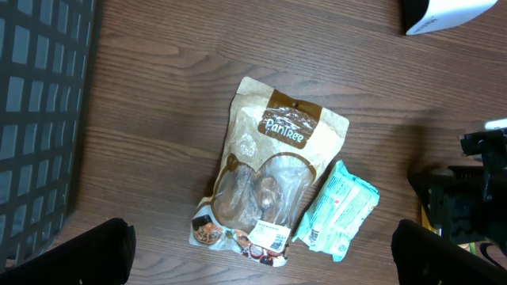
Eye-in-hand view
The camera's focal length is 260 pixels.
Suppose you stand behind the camera facing the same way. Which shoulder, right or left, is the teal packet located at (342,206) closer to? right
Taking max over x of the image's centre point and the teal packet located at (342,206), which would be picked, the centre or the object? the object
